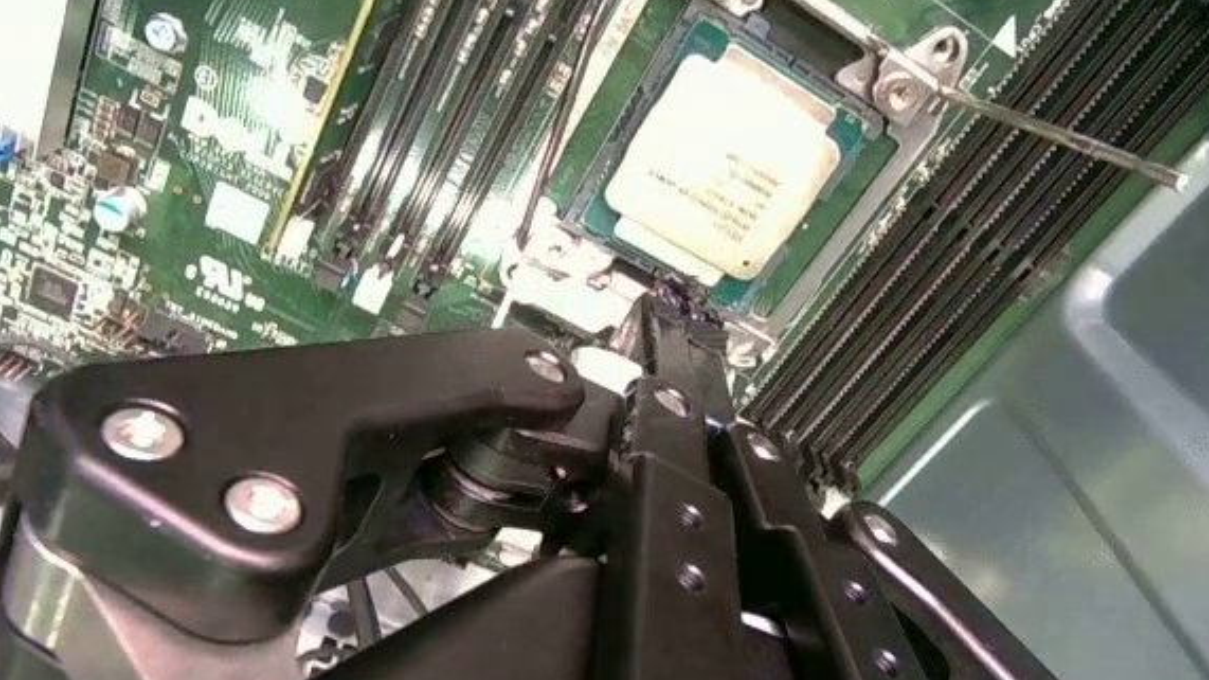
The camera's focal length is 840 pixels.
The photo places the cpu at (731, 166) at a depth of 187 mm.
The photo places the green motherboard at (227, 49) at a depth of 184 mm.
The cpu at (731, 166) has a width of 43 mm.
